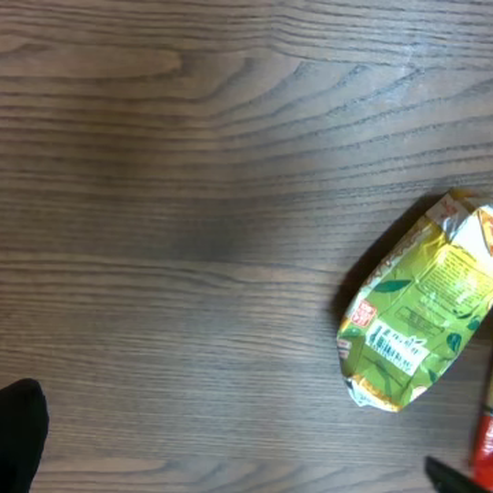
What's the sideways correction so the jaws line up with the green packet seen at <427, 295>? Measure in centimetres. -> right by 8.5
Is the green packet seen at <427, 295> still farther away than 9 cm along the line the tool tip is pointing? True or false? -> true
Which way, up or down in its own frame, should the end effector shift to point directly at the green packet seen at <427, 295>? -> down
